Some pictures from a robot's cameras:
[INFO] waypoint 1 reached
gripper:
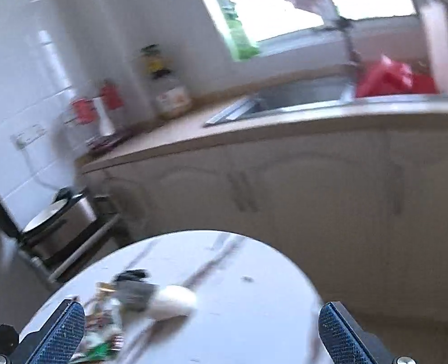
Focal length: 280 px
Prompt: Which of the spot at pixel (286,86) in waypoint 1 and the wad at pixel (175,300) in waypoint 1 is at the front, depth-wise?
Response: the wad at pixel (175,300) in waypoint 1

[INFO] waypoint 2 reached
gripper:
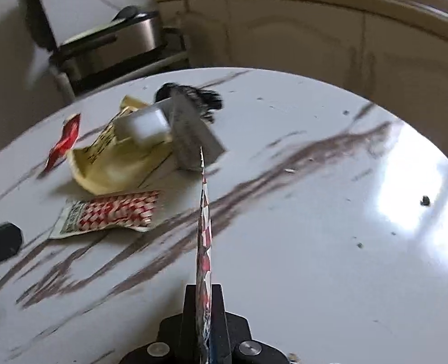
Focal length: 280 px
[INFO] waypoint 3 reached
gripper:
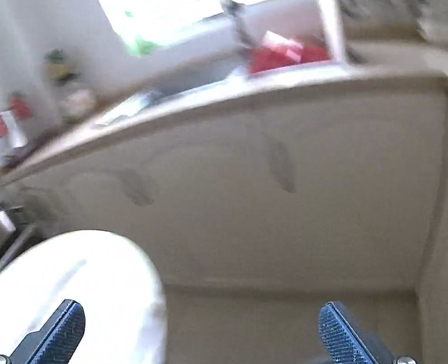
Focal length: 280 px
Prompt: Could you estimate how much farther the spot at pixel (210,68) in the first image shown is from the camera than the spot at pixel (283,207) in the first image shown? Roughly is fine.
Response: ~19 inches

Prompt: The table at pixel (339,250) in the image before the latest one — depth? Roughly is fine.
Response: ~5 inches

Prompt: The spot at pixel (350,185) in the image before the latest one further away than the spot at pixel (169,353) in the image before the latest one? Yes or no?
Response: yes

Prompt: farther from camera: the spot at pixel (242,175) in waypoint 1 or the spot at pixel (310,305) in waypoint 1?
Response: the spot at pixel (242,175) in waypoint 1

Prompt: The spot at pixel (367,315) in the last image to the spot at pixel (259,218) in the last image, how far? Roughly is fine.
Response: ~20 inches

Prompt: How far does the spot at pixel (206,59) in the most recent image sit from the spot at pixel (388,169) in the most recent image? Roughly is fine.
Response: ~32 inches

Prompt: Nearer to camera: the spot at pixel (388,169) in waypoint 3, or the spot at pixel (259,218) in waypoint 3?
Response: the spot at pixel (388,169) in waypoint 3

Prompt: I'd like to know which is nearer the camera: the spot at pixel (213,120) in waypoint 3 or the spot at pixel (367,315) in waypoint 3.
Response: the spot at pixel (213,120) in waypoint 3

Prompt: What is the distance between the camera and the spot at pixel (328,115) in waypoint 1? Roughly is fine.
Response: ~22 inches

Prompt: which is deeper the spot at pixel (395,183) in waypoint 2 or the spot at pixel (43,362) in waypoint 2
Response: the spot at pixel (395,183) in waypoint 2

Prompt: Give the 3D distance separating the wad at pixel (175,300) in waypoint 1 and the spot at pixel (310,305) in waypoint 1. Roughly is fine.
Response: ~7 inches

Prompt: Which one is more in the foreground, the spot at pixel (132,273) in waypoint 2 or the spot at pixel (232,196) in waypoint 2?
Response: the spot at pixel (132,273) in waypoint 2

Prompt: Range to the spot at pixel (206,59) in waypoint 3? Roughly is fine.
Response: ~41 inches

